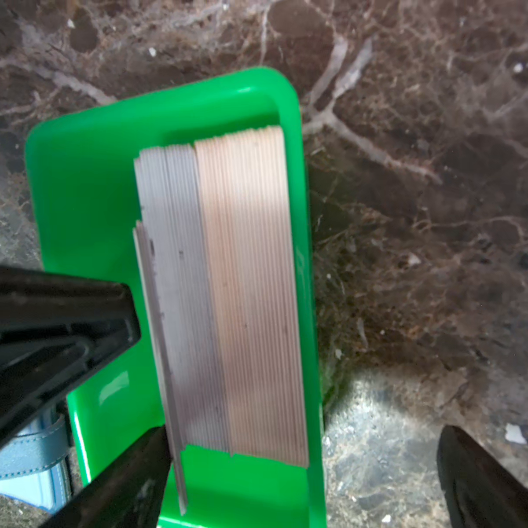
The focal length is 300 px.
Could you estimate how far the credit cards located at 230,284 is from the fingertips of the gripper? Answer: 5.3 cm.
